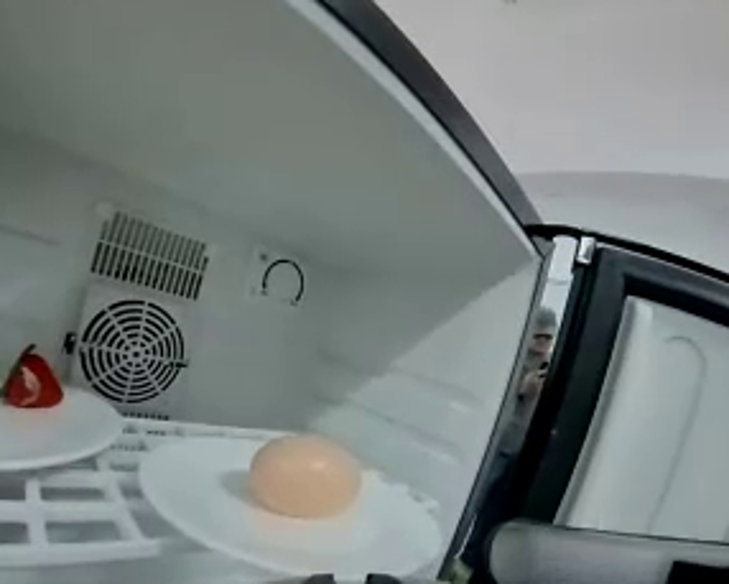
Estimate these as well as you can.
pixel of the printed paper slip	Not in the image
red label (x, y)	No red label in view
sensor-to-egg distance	15.0 cm
